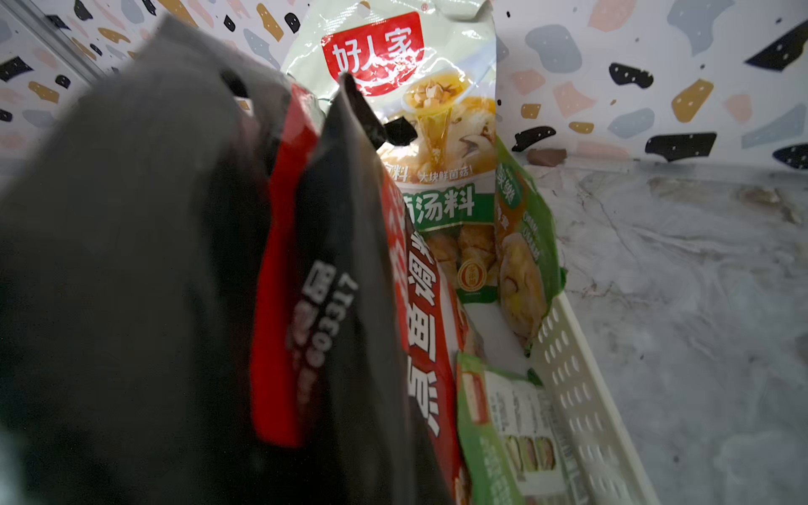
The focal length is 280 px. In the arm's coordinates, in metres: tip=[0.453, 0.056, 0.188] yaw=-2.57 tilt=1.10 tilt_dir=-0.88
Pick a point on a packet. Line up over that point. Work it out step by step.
Packet: at (517, 449)
Where the gripper would land: (446, 445)
Offset right in the picture ≈ 0.046 m
Offset up in the picture ≈ -0.006 m
Picture right, in the arm's axes = (cos(yaw), sin(yaw)) = (cos(-2.57), sin(-2.57)) = (-0.841, -0.541)
Picture up, in the arm's axes = (-sin(yaw), cos(yaw)) = (0.541, -0.841)
Move = offset right × picture right + offset up × picture up = 0.046 × (-0.841, -0.541) + (-0.006) × (0.541, -0.841) = (-0.042, -0.020) m
Target = tip + move = (0.453, 0.056) + (-0.042, -0.020) = (0.411, 0.036) m
Length of the move = √((-0.042)² + (-0.020)²) = 0.047 m
Lined up to begin with (within 0.02 m)? 0.047 ≥ 0.02, so no
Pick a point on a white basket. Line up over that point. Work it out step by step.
White basket: at (562, 360)
Where the gripper would land: (446, 445)
Offset right in the picture ≈ 0.087 m
Offset up in the picture ≈ 0.044 m
Picture right, in the arm's axes = (cos(yaw), sin(yaw)) = (cos(-2.57), sin(-2.57)) = (-0.841, -0.541)
Picture up, in the arm's axes = (-sin(yaw), cos(yaw)) = (0.541, -0.841)
Move = offset right × picture right + offset up × picture up = 0.087 × (-0.841, -0.541) + 0.044 × (0.541, -0.841) = (-0.049, -0.084) m
Target = tip + move = (0.453, 0.056) + (-0.049, -0.084) = (0.404, -0.028) m
Length of the move = √((-0.049)² + (-0.084)²) = 0.097 m
Lined up to begin with (within 0.02 m)? 0.097 ≥ 0.02, so no
